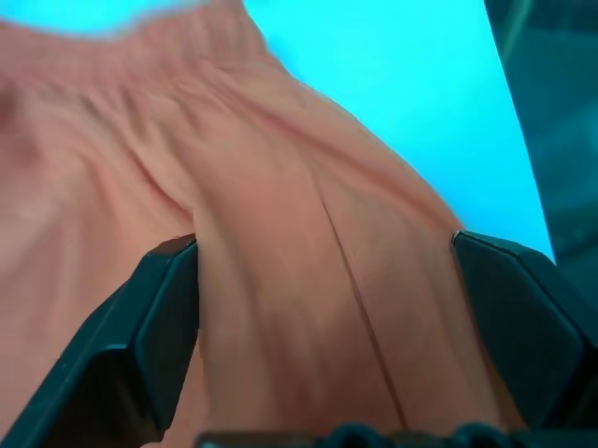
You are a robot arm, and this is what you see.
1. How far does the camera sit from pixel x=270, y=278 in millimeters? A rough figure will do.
Depth: 93 mm.
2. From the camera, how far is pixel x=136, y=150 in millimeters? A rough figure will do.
It's roughly 116 mm from the lens.
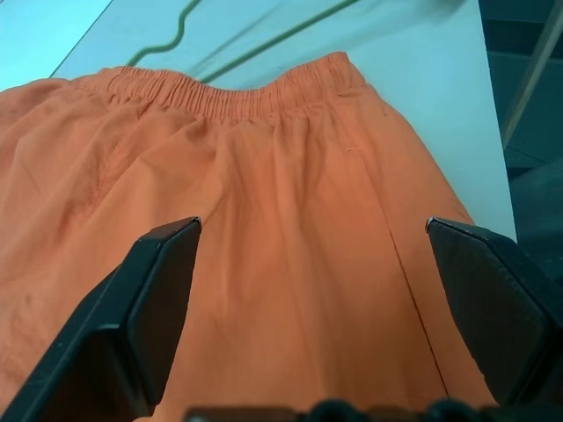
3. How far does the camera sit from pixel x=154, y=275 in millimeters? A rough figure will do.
Depth: 69 mm.
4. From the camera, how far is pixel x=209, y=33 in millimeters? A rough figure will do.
It's roughly 329 mm from the lens.
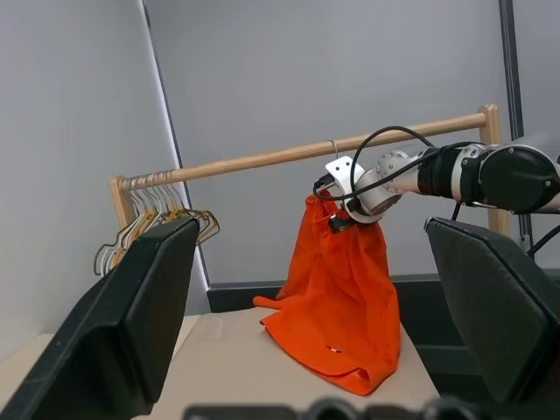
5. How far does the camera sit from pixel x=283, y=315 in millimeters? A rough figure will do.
Depth: 635 mm.
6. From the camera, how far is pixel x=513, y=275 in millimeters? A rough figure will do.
It's roughly 69 mm from the lens.
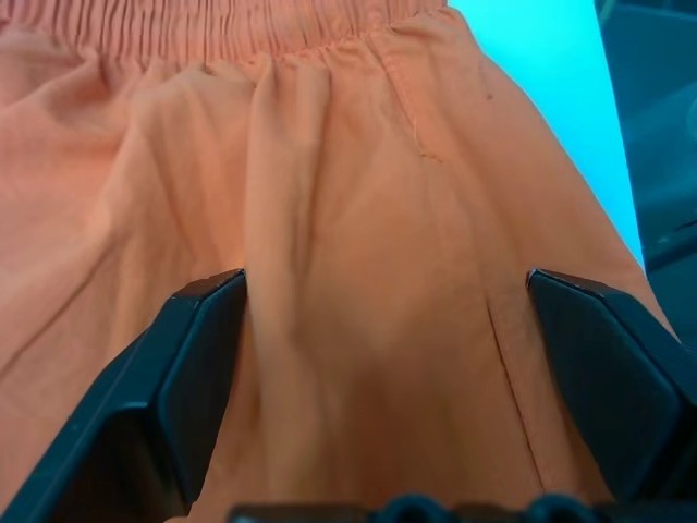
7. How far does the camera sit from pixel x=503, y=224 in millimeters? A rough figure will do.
Depth: 105 mm.
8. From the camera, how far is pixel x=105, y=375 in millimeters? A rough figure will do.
It's roughly 63 mm from the lens.
